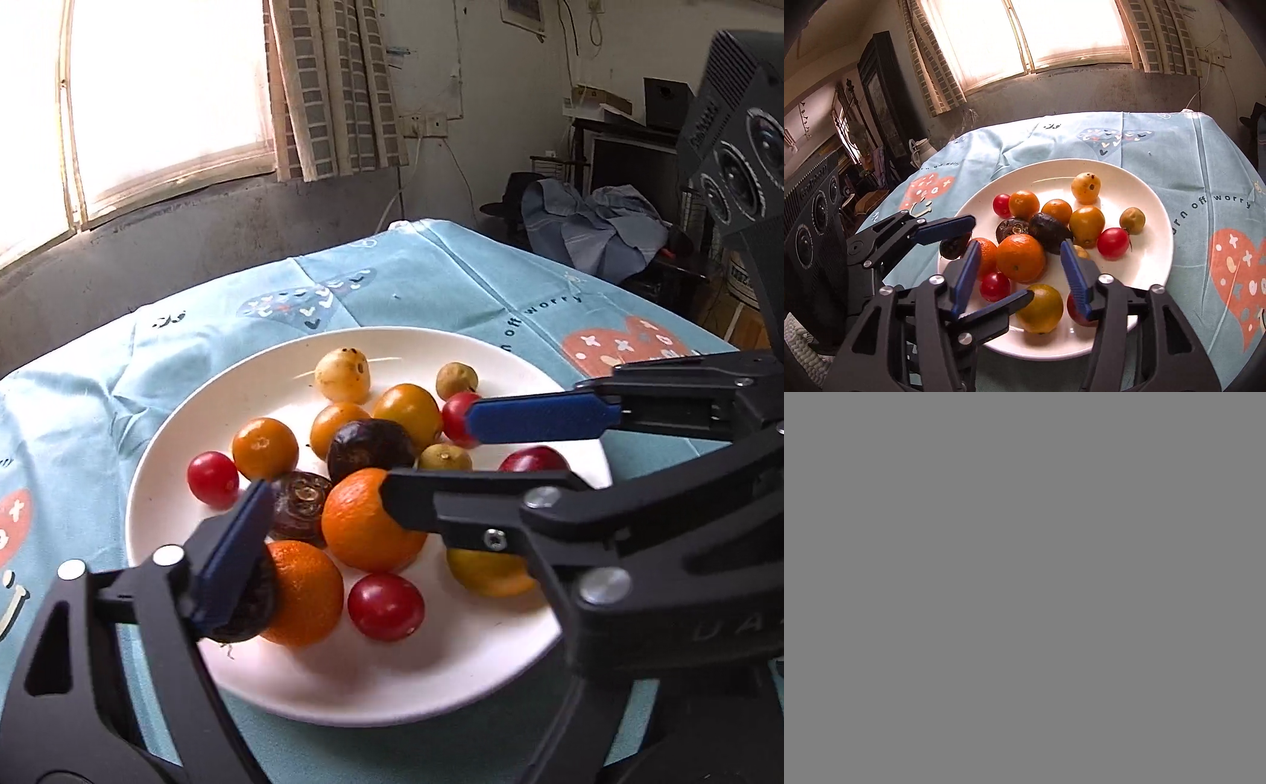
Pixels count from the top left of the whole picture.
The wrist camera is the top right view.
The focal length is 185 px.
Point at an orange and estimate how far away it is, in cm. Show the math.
Position in the image: (1021, 261)
Opposite edges: (1001, 242), (1042, 275)
Apparent size = √((1042 - 1001)² + (275 - 242)²) = 53 px
True size ≈ 4.7 cm
Depth = focal length · true size / apparent size = 185 · 4.7 / 53 = 16.4 cm
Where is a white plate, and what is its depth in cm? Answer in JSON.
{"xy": [1140, 271], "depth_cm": 13.5}
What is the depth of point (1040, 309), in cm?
11.6
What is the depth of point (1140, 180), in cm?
18.9
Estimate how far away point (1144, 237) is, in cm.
15.7
